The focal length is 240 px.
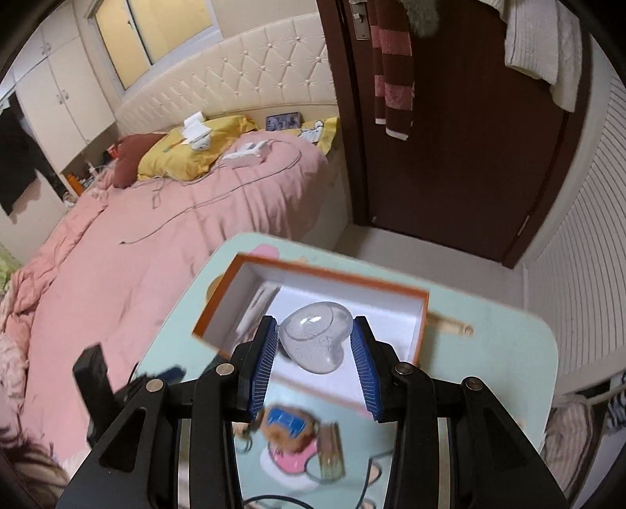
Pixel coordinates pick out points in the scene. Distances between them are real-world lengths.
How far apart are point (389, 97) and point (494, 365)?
2.074 ft

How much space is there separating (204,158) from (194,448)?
0.934 metres

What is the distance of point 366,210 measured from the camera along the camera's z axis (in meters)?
1.027

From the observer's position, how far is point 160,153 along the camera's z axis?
86.6cm

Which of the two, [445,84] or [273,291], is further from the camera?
[445,84]

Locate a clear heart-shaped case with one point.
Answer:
(313, 336)

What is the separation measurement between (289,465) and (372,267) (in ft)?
0.971

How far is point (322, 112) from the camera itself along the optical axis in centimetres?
74.5

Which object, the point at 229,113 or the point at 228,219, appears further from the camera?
the point at 229,113

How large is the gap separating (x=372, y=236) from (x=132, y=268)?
98.0cm

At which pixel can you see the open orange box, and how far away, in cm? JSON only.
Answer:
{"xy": [421, 329], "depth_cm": 22.1}

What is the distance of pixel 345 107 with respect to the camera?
677 millimetres

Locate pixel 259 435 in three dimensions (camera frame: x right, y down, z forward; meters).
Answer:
(-0.062, 0.212, 0.234)

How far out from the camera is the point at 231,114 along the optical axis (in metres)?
0.895

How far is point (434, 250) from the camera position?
0.961m

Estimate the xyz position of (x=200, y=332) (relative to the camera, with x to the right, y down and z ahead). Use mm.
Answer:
(-136, 87, 268)

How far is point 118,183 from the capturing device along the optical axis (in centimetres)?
105.0

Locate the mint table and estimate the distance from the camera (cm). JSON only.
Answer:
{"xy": [500, 336], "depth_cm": 23.2}

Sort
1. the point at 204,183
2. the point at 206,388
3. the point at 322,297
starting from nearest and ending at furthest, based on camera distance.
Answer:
1. the point at 206,388
2. the point at 322,297
3. the point at 204,183

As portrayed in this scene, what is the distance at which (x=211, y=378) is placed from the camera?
7.0cm
